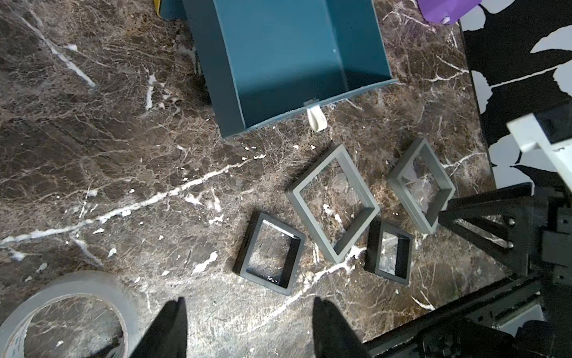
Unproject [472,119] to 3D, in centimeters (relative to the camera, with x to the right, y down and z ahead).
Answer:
(39.4, -12.3, 61.9)

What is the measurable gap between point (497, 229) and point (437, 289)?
22.7 centimetres

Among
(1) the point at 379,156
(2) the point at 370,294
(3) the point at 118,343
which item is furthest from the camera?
(1) the point at 379,156

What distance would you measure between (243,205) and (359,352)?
258 mm

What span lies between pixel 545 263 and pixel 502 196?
63mm

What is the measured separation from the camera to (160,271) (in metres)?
0.267

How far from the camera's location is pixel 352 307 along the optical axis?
0.392m

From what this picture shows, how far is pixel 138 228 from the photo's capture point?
0.259 m

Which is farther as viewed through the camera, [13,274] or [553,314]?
[553,314]

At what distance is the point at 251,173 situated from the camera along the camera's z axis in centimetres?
33.2

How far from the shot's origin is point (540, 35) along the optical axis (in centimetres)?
61.3

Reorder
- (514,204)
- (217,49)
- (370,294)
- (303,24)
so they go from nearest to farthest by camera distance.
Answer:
(217,49)
(514,204)
(303,24)
(370,294)

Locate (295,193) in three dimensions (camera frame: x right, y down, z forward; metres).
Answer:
(0.009, 0.015, 0.342)

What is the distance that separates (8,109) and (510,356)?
639 millimetres

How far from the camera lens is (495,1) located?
2.175ft

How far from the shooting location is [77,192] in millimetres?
234

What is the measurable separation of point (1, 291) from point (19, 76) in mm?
176

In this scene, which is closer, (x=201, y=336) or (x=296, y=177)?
(x=201, y=336)

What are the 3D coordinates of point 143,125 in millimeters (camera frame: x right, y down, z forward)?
(-154, -53, 270)

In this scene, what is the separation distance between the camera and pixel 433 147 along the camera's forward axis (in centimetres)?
53.5

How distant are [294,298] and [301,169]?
0.503 feet

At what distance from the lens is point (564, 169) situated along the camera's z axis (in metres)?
0.259
